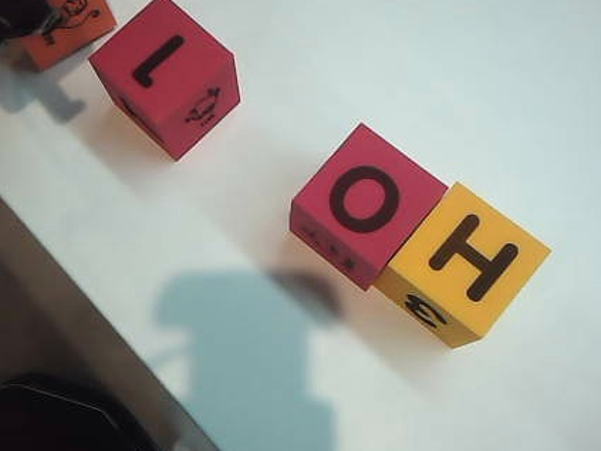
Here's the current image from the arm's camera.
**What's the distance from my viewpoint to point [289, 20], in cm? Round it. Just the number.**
37

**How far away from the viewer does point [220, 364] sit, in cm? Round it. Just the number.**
32

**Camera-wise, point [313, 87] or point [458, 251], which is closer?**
point [458, 251]

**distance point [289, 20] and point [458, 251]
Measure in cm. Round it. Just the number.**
17

